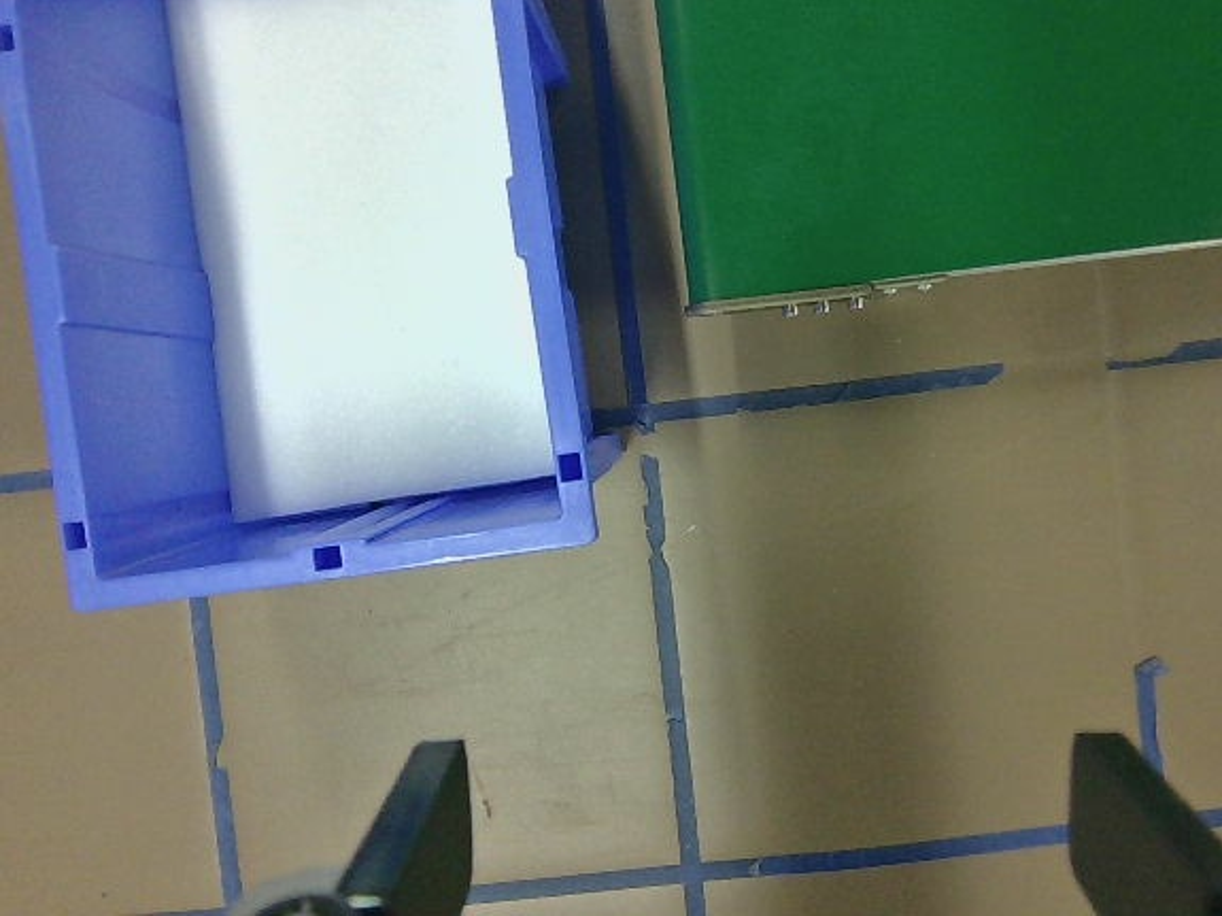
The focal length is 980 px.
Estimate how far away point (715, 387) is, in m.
0.498
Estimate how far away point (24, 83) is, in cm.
38.1
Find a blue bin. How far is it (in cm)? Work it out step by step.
Pixel: (120, 304)
Edge pixels: (25, 265), (556, 191)
Size in pixels = √((556 - 25)² + (265 - 191)²) = 536 px
True size ≈ 21.2 cm
Depth = focal length × true size / size in pixels = 980 × 21.2 / 536 = 38.8 cm
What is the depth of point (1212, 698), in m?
0.494
